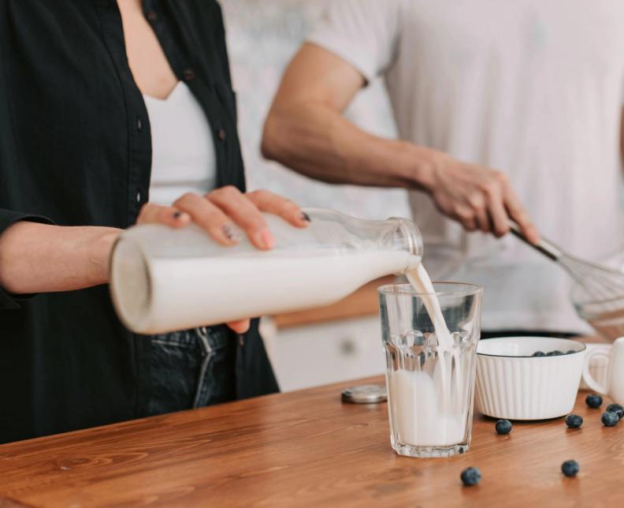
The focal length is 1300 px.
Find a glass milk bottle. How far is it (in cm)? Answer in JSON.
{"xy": [250, 273], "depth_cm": 93.5}
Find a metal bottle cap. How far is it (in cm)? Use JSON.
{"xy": [365, 394], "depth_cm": 120.8}
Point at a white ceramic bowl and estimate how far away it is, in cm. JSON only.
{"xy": [527, 377], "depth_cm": 109.2}
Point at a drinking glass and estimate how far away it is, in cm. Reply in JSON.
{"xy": [431, 366], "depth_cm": 101.4}
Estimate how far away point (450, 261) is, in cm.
163.3
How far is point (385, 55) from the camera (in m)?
1.651
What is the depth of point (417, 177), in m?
1.479
